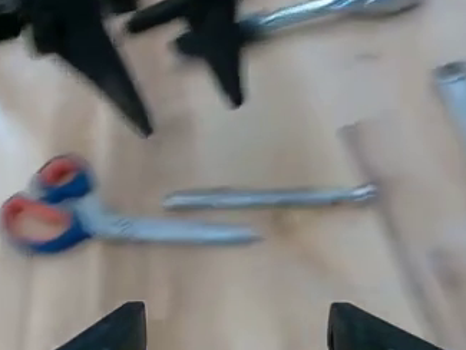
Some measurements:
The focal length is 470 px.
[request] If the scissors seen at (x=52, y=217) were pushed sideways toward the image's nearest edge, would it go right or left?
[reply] Left.
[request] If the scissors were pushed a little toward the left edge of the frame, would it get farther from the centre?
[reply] Yes.
